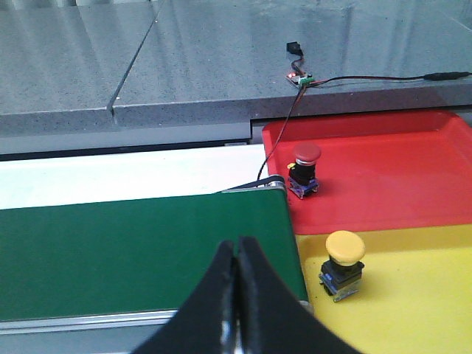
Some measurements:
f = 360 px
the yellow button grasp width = 36 millimeters
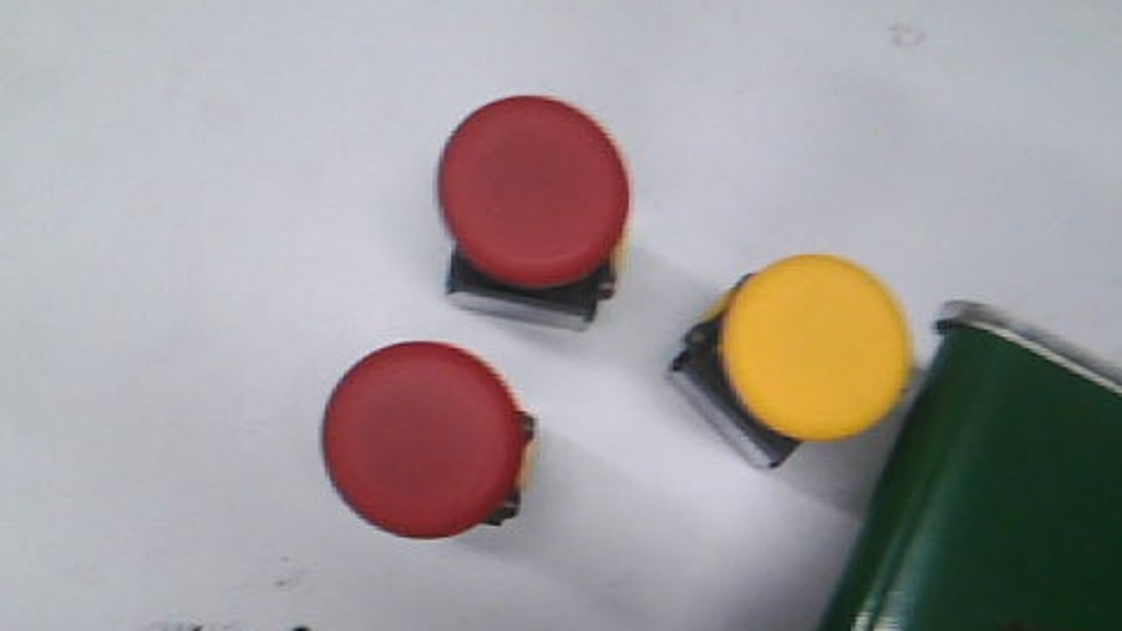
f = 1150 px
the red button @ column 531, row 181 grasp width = 37 millimeters
